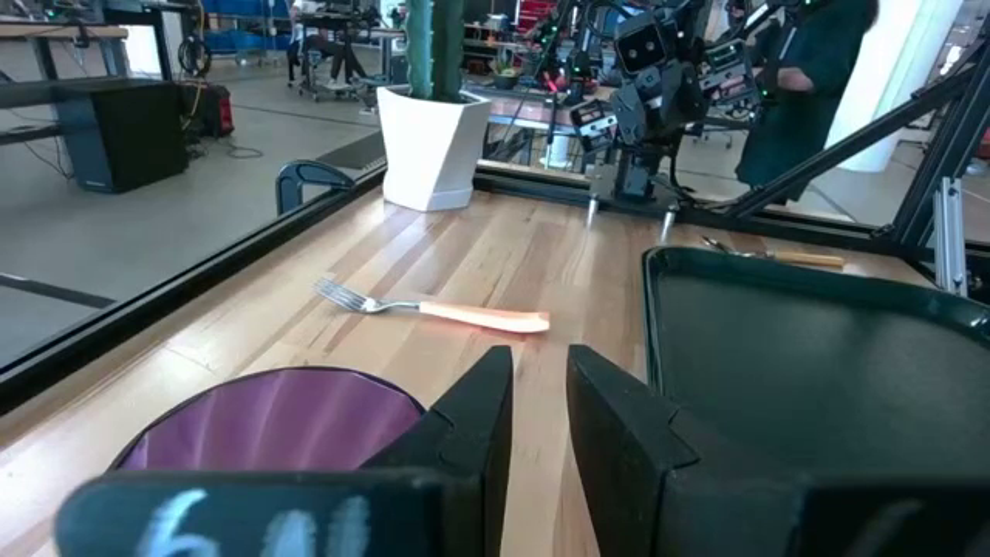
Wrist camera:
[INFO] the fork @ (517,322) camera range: 41.7 cm
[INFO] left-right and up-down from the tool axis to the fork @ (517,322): right: 0.4 cm, down: 11.8 cm
